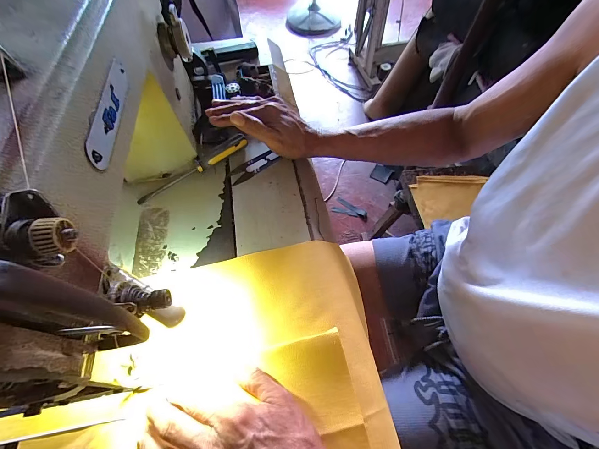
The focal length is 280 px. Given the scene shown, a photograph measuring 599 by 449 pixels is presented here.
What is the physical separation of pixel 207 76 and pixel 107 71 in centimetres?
27.0

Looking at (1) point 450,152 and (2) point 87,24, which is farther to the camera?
(1) point 450,152

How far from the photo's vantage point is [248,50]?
0.539 meters

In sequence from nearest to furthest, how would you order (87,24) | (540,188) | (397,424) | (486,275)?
(87,24), (540,188), (486,275), (397,424)

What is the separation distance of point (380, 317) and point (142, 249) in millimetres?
442

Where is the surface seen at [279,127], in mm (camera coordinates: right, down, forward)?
(-26, -125, 357)

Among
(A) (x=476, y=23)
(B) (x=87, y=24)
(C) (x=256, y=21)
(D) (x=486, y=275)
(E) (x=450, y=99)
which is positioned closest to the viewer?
(B) (x=87, y=24)

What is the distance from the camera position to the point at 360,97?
173.8 centimetres

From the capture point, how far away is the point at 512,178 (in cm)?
29.4

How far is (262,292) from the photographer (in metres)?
0.302

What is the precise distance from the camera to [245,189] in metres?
0.384

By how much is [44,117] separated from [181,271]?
0.683 feet

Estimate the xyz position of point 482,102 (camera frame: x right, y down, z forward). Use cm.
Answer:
(22.8, -15.2, 34.5)

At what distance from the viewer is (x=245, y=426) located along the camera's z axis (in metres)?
0.205

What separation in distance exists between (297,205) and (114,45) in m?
0.237

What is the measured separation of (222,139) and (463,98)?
756 millimetres

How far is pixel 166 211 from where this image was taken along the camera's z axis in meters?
0.368

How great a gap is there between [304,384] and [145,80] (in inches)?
13.25

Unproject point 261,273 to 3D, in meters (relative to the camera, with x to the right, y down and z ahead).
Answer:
(-0.043, 0.056, 0.313)

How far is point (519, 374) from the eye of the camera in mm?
274

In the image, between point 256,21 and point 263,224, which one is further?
point 256,21

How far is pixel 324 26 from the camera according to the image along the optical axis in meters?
2.172
